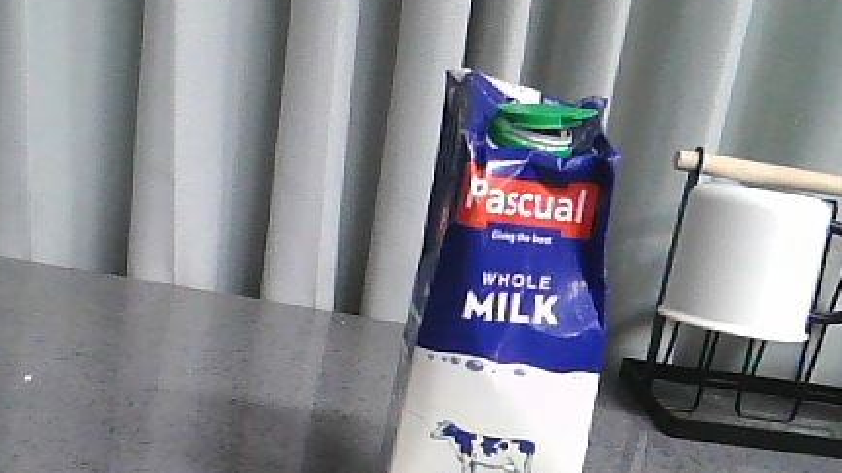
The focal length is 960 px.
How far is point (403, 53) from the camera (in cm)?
73.5
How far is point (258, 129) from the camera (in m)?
0.773
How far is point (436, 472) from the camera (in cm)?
34.3
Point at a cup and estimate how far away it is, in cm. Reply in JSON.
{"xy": [745, 270], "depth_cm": 58.3}
